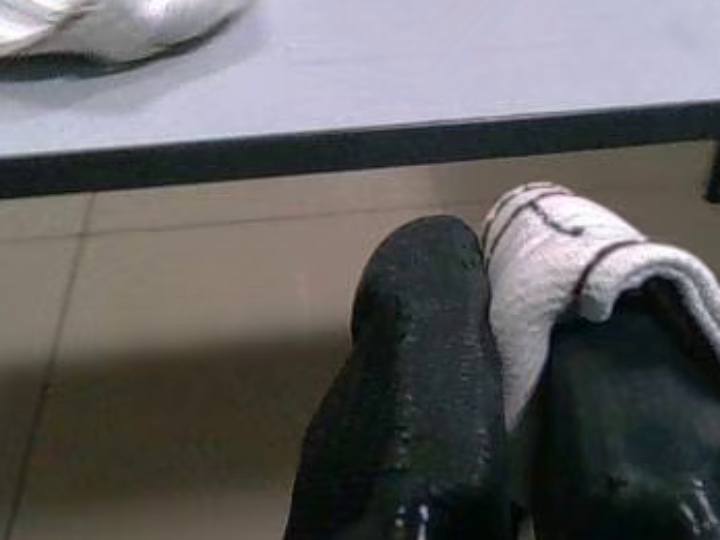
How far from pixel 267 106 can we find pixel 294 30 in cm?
4.6

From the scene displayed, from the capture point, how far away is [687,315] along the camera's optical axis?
6.6 centimetres

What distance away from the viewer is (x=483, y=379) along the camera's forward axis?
0.064 meters

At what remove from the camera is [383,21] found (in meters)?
0.297

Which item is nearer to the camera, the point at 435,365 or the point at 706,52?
the point at 435,365

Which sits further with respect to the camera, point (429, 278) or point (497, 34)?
point (497, 34)

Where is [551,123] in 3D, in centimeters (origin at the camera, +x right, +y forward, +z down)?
(6.1, 25.9, -4.6)

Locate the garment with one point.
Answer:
(570, 272)

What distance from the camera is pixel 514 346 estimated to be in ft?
0.225

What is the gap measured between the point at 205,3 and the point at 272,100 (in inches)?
1.84

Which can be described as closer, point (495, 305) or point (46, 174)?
point (495, 305)

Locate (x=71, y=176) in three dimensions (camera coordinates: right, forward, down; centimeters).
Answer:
(-8.4, 25.2, -2.7)

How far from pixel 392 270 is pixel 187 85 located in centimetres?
20.8

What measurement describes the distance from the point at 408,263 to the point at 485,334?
1.1cm

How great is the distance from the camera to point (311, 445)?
0.067 metres

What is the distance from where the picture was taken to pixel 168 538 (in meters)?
0.931

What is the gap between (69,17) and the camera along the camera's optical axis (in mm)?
257

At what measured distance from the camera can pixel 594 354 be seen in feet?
0.210
